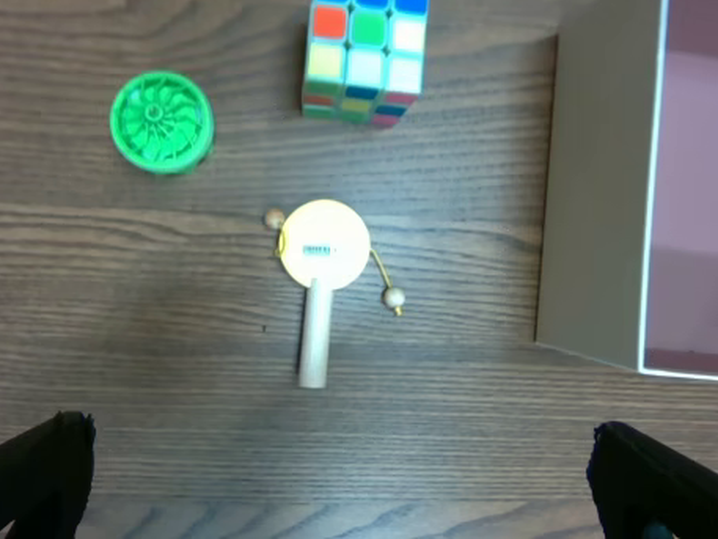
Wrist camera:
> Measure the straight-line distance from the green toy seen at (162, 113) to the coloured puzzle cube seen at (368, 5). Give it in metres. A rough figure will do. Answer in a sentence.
The actual distance between the green toy seen at (162, 113) and the coloured puzzle cube seen at (368, 5) is close to 0.12 metres.
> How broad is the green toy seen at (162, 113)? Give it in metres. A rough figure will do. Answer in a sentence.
The real-world width of the green toy seen at (162, 113) is close to 0.05 metres.
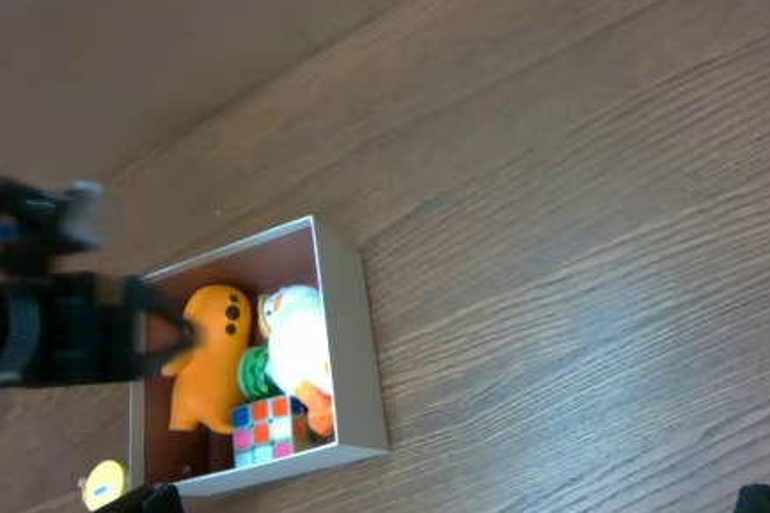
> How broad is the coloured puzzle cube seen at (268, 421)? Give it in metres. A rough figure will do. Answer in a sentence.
The real-world width of the coloured puzzle cube seen at (268, 421) is close to 0.06 metres.
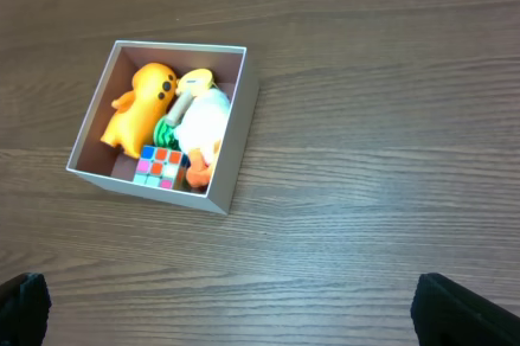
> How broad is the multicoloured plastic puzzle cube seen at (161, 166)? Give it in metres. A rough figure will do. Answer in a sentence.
The real-world width of the multicoloured plastic puzzle cube seen at (161, 166) is close to 0.06 metres.
